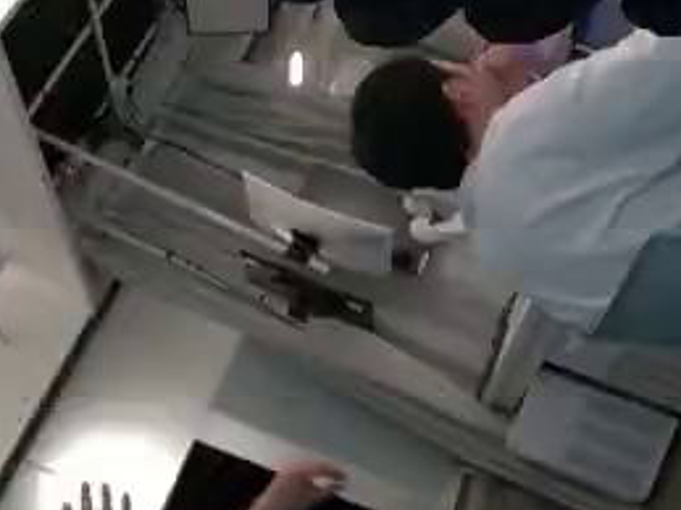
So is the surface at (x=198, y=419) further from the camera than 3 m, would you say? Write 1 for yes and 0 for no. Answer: 1
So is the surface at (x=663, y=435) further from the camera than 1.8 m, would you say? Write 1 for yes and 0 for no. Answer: 1
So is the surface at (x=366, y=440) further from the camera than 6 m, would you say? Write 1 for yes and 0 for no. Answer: 0
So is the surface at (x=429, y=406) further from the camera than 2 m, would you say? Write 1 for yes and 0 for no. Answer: 1
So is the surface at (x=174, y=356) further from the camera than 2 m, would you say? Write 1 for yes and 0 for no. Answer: 1
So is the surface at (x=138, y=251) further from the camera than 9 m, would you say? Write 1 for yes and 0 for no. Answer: 0
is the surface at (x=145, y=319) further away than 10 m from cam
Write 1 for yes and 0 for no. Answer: 0
